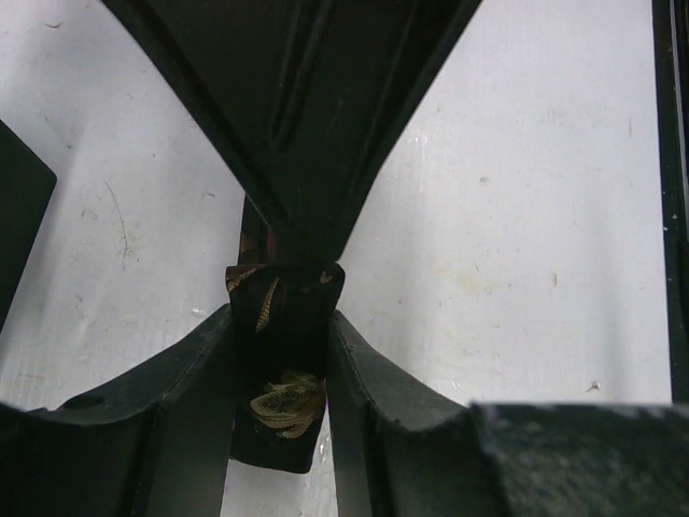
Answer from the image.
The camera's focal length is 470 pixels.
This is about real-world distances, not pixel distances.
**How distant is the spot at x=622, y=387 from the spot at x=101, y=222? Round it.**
About 25 centimeters, straight-line.

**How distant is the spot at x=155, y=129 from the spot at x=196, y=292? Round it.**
About 8 centimeters, straight-line.

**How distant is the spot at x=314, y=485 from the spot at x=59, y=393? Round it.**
About 11 centimeters, straight-line.

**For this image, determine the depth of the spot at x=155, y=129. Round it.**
About 21 centimeters from the camera.

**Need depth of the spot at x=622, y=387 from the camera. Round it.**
22 centimeters from the camera.

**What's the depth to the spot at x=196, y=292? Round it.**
20 centimeters, roughly.

